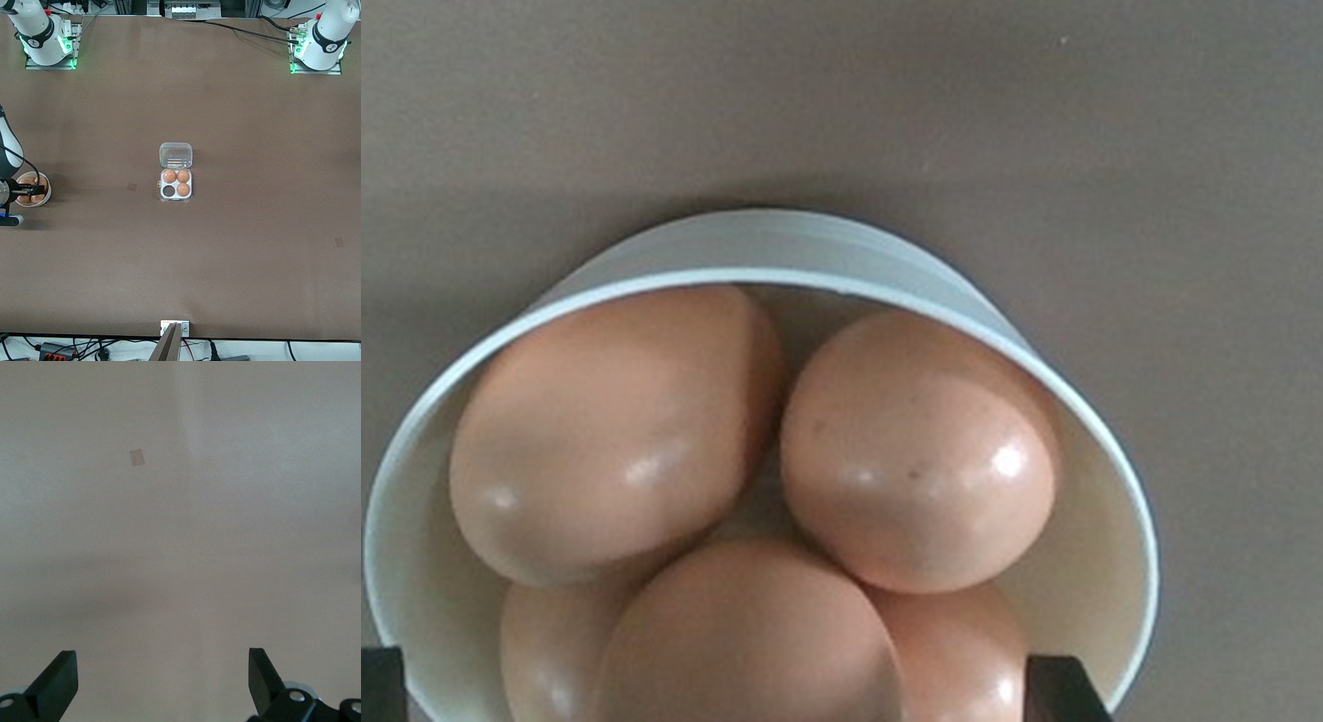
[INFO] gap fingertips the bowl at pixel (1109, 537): 6.2 cm
